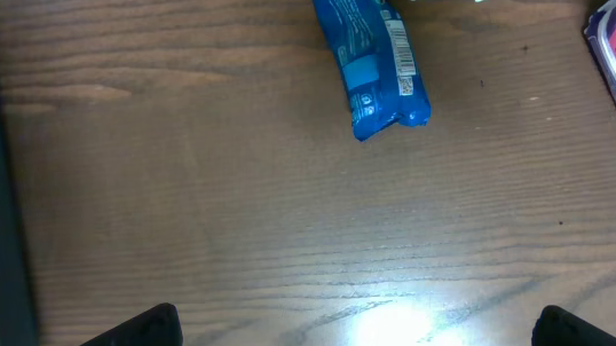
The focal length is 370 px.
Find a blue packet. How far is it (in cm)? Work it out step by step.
Position in the image: (363, 24)
Edges: (339, 65), (408, 43)
Span in pixels = sqrt((408 - 339)^2 + (65 - 43)^2) = 72 px
Actual span ≈ 4.6 cm
Depth = focal length * actual span / span in pixels = 370 * 4.6 / 72 = 23.6 cm
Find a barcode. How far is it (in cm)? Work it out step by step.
Position in the image: (395, 29)
Edges: (394, 21), (407, 75)
Span in pixels = sqrt((407 - 394)^2 + (75 - 21)^2) = 56 px
Actual span ≈ 3.5 cm
Depth = focal length * actual span / span in pixels = 370 * 3.5 / 56 = 23.1 cm
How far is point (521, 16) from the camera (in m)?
0.261
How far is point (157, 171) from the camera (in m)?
0.277
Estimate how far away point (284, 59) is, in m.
0.269
